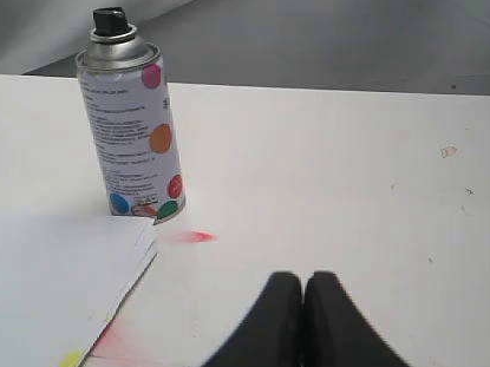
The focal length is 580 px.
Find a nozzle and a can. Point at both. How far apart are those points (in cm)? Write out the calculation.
Nozzle: at (109, 19), depth: about 39.5 cm
Can: at (131, 133), depth: about 42.2 cm
Offset in the image plane: about 7.5 cm
Depth offset = 42.2 - 39.5 = 2.7 cm
Straight-line distance = sqrt(offset in the image plane^2 + depth offset^2) = sqrt(7.5^2 + 2.7^2) = 8.0 cm
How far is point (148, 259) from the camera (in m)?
0.43
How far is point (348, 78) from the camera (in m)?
1.01
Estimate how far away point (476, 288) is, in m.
0.39
